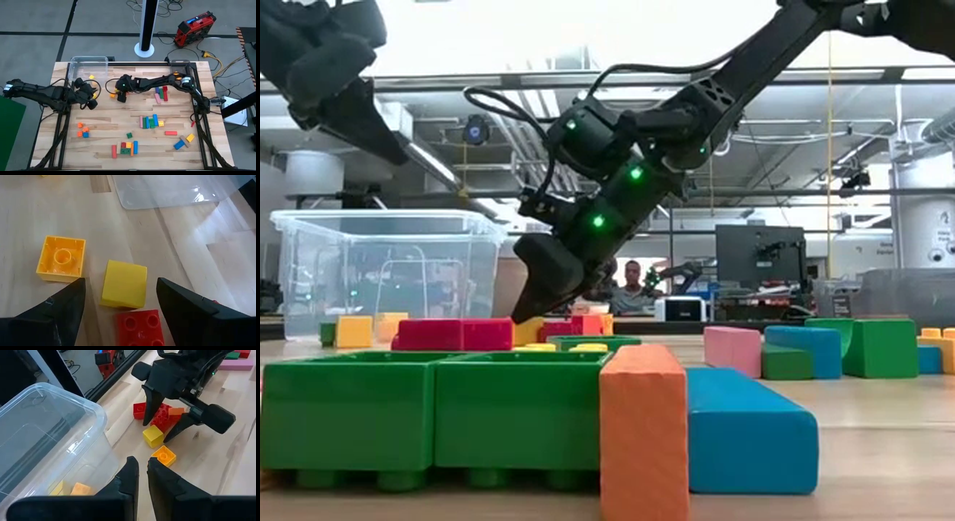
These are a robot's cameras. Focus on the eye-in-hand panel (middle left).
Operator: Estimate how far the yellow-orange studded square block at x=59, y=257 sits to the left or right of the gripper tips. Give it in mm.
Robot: 50 millimeters to the left
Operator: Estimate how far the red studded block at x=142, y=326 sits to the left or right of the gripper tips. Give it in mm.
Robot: 12 millimeters to the right
